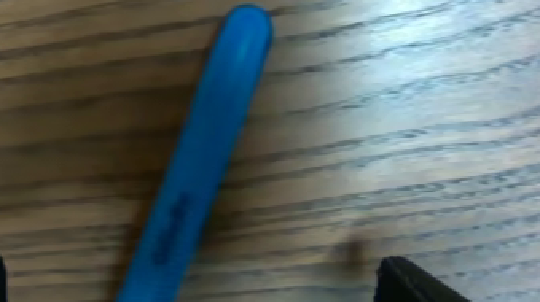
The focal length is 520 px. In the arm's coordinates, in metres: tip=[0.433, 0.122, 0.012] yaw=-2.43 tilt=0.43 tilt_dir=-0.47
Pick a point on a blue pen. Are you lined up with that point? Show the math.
Blue pen: at (201, 170)
Spot straight below the gripper: (196, 260)
Offset right in the picture ≈ 0.001 m
Offset up in the picture ≈ 0.019 m
Picture right, in the arm's axes = (cos(yaw), sin(yaw)) = (cos(-2.43), sin(-2.43)) = (-0.757, -0.653)
Picture up, in the arm's axes = (-sin(yaw), cos(yaw)) = (0.653, -0.757)
Move = offset right · picture right + offset up · picture up = 0.001 · (-0.757, -0.653) + 0.019 · (0.653, -0.757) = (0.012, -0.015) m
New position = tip + move = (0.433, 0.122) + (0.012, -0.015) = (0.445, 0.107) m
Length of the move = √(0.012² + (-0.015)²) = 0.019 m
Lined up (within 0.02 m)? 0.019 < 0.02, so yes
